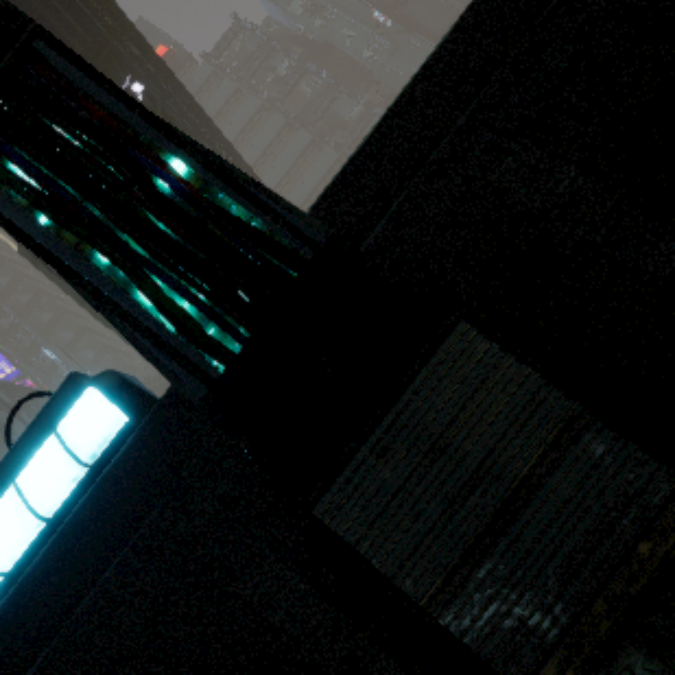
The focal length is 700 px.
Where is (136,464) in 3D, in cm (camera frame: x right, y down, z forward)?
(-83, 55, 298)

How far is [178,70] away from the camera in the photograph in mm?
67331

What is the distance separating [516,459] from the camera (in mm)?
1705

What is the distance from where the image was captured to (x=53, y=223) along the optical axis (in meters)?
2.83

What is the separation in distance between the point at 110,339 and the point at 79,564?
69.7 meters

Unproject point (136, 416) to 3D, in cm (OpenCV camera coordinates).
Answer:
(-84, 35, 304)

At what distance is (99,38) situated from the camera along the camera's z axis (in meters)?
20.5

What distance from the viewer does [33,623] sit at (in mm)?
2928

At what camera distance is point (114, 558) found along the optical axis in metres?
2.90

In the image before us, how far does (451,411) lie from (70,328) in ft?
226

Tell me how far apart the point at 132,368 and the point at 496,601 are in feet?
217

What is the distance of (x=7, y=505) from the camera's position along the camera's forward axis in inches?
121

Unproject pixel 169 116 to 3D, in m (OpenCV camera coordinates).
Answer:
(-5.17, -6.79, 23.25)

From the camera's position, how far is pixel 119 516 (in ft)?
9.65

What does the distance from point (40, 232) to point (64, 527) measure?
49.3 inches

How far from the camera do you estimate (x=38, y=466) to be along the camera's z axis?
307 centimetres
